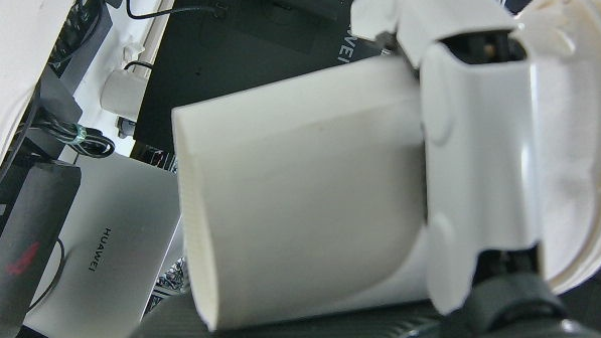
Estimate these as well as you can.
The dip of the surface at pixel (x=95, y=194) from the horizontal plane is 72°.
